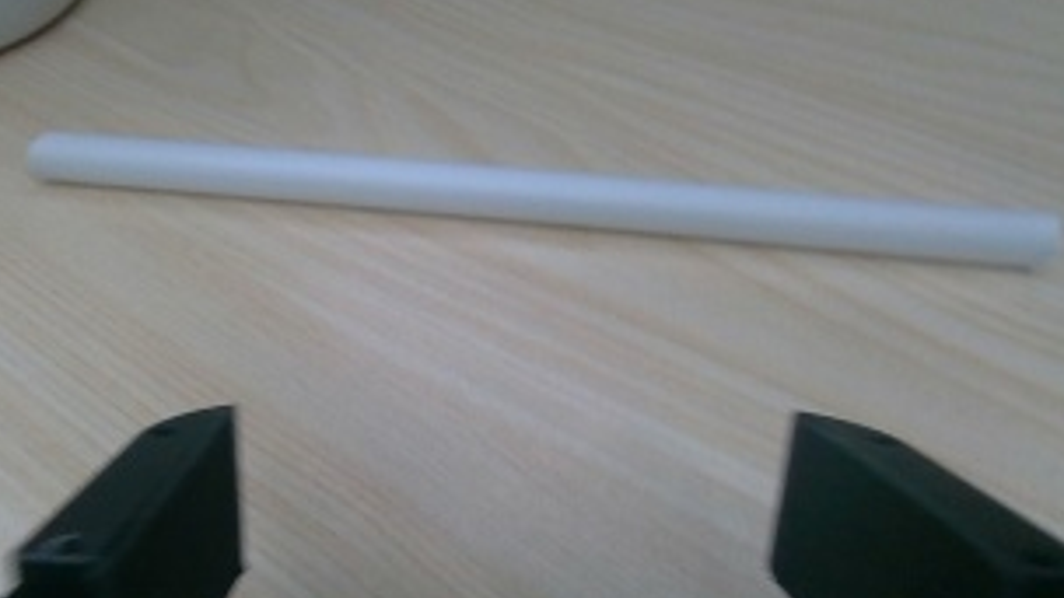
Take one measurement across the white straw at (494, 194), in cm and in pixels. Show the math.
True size ≈ 23.2 cm
Edge pixels: (28, 154), (1057, 243)
Apparent size = √((1057 − 28)² + (243 − 154)²) = 1033 px
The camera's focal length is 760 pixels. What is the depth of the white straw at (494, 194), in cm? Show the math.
Distance = focal length × true size ÷ apparent size = 760 × 23.2 ÷ 1033 = 17.1 cm
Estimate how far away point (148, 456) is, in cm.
8.0
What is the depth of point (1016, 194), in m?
0.180
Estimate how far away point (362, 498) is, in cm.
13.9
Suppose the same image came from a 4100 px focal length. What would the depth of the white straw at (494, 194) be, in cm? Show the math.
Distance = focal length × true size ÷ apparent size = 4100 × 23.2 ÷ 1033 = 92.1 cm
